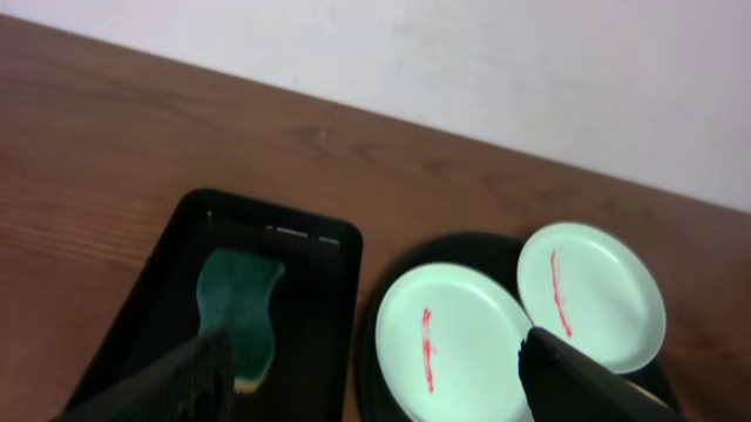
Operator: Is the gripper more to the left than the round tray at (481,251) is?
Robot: yep
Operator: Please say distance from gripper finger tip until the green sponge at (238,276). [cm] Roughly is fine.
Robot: approx 29 centimetres
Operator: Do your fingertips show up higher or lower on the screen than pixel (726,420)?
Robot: Higher.
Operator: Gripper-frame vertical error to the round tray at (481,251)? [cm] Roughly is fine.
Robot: Down 19 centimetres.
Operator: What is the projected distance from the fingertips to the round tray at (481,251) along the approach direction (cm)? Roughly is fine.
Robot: 35 centimetres.
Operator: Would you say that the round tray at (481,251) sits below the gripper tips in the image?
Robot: Nope.
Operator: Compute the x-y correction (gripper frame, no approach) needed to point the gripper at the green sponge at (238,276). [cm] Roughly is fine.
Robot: Left 13 centimetres and down 14 centimetres.
